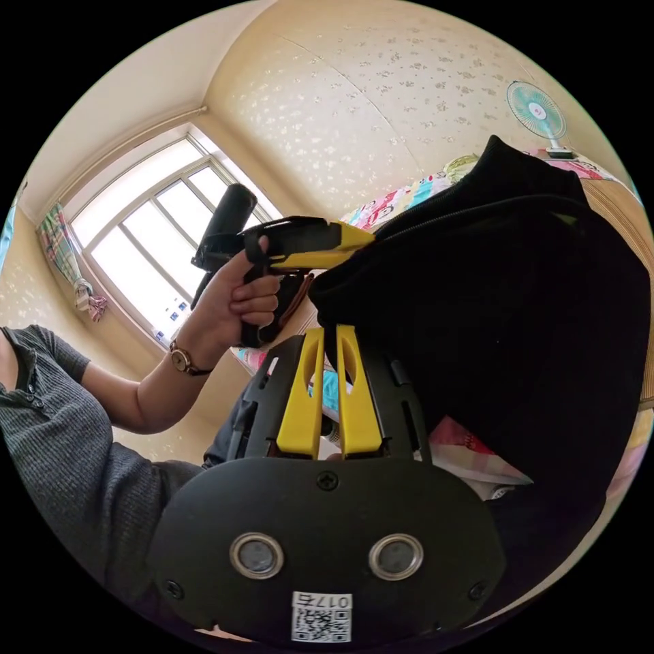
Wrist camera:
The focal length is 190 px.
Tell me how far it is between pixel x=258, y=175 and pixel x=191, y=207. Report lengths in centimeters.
90.7 cm
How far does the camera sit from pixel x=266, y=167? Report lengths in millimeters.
1821 mm
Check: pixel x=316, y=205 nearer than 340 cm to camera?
yes
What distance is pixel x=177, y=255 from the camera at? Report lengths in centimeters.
157.3 cm
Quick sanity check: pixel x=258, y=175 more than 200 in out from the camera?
no
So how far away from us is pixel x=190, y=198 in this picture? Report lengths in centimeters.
157.1 cm
